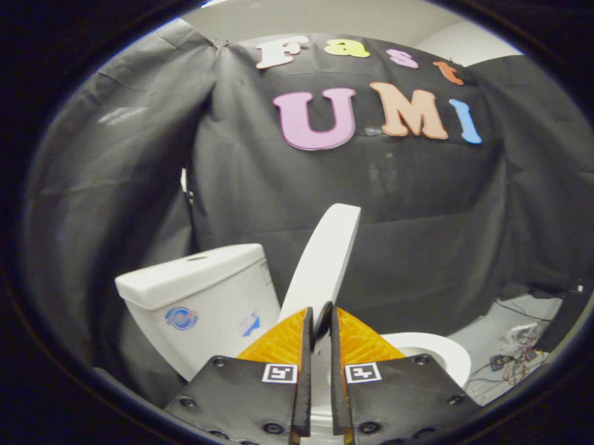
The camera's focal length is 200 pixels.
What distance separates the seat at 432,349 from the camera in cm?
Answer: 26.0
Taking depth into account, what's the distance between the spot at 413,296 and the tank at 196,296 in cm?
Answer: 75.8
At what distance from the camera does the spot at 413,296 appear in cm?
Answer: 65.4
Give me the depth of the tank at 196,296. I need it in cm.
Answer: 24.2
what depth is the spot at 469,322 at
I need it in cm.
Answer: 61.8
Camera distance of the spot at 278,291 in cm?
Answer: 66.5
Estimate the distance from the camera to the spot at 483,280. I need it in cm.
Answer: 62.1
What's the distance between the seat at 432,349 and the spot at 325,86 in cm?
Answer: 99.4
